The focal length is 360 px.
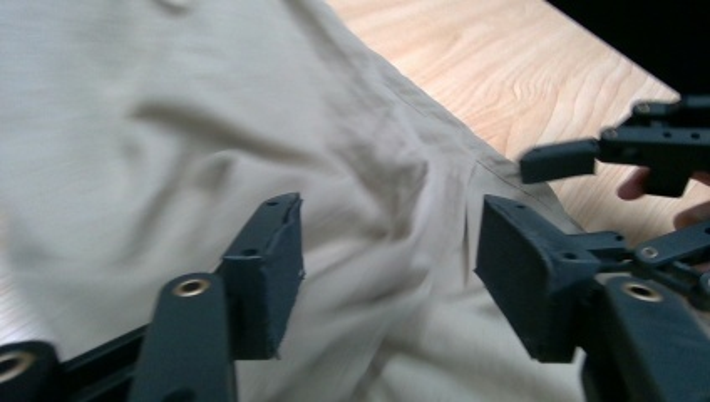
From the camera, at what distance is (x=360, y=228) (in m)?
0.198

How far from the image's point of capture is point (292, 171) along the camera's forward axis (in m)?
0.207

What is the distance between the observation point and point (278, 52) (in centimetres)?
25.8

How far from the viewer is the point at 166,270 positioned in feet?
0.535

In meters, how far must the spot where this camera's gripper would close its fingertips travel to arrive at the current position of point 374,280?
0.077

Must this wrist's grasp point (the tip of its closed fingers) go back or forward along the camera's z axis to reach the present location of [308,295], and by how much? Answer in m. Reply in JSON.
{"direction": "forward", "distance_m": 0.058}

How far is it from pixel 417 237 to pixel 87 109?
0.194m

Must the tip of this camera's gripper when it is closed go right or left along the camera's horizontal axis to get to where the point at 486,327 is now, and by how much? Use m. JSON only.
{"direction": "right", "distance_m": 0.057}

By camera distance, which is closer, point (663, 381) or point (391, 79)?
point (663, 381)

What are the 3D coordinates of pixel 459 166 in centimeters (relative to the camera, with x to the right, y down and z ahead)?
(6.8, -2.3, 23.9)

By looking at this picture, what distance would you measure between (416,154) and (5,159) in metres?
0.216

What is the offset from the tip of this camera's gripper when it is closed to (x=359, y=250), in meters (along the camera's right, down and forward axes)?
(-0.008, 0.018, 0.078)

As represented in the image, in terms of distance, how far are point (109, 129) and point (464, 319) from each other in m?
0.212

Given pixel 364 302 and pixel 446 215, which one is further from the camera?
pixel 446 215

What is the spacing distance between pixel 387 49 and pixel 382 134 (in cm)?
9.3

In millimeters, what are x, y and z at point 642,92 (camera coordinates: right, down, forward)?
(276, -105, 347)

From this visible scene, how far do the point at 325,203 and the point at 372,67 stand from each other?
0.419ft

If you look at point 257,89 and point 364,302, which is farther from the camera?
point 257,89

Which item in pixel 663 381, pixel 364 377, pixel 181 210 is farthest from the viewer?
pixel 181 210

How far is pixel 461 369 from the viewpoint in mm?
170

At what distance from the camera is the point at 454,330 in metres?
0.179

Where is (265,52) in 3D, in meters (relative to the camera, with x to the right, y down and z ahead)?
(-0.063, -0.105, 0.255)

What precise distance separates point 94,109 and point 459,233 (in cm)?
21.5

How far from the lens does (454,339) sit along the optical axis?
17.7 centimetres

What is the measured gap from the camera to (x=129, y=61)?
0.222 metres

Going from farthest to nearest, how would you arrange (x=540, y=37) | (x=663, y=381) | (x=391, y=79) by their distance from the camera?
(x=540, y=37), (x=391, y=79), (x=663, y=381)

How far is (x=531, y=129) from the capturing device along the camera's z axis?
278 millimetres
